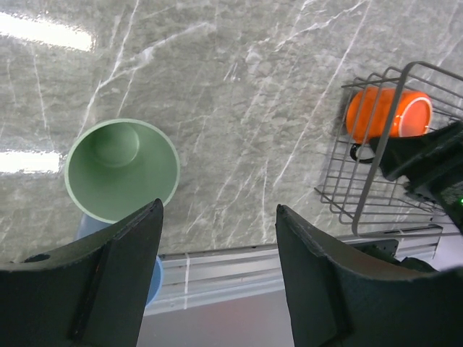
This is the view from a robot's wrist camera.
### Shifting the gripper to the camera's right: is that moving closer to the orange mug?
Yes.

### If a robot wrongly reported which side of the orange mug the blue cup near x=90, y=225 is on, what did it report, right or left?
Right.

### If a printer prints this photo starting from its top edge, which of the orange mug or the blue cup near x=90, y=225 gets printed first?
The orange mug.

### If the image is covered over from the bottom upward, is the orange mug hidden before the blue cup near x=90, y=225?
No.

